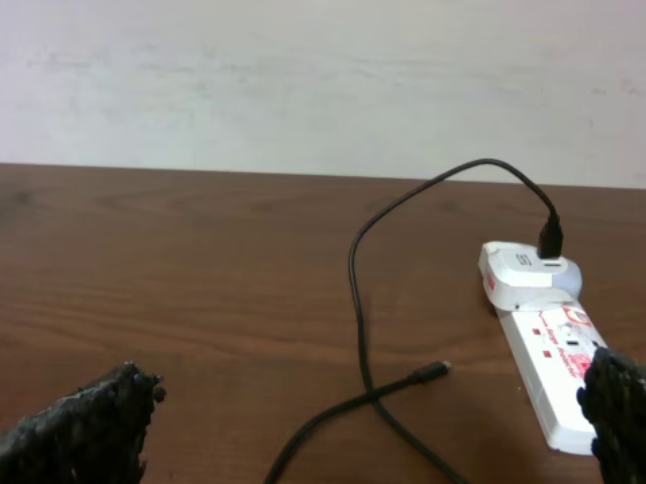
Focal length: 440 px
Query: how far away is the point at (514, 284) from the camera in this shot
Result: 317 millimeters.
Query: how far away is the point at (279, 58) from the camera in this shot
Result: 543 millimeters.
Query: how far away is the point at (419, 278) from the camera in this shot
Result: 400 millimeters.
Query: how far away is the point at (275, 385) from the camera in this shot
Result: 302 millimeters.
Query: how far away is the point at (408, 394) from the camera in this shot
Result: 290 millimeters.
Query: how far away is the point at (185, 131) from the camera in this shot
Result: 604 millimeters.
